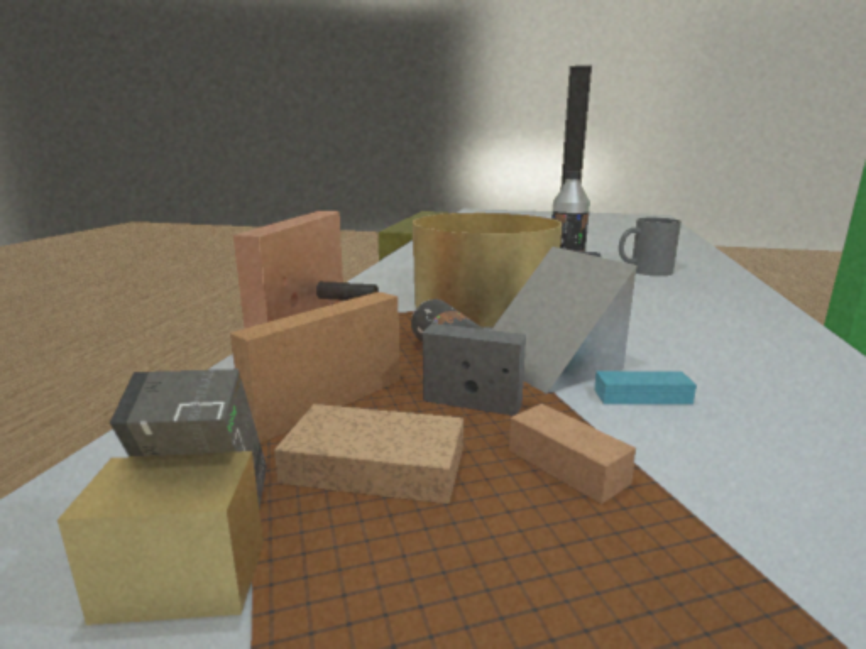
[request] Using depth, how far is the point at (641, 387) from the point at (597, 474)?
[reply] 161 mm
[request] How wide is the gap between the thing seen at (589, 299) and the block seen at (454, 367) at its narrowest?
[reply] 34 mm
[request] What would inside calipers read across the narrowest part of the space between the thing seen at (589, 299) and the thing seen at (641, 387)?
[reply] 15 mm
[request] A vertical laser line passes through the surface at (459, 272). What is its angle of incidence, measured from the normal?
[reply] 89 degrees
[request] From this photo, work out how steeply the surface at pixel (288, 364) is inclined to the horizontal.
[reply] 90 degrees
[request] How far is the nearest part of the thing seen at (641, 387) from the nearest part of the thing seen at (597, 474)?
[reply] 90 mm
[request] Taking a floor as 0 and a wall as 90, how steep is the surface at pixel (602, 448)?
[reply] 0 degrees
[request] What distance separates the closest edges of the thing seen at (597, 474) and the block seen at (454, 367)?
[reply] 35 mm
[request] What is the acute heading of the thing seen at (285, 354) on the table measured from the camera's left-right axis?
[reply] 49 degrees
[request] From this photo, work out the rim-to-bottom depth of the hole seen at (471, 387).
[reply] 20 mm
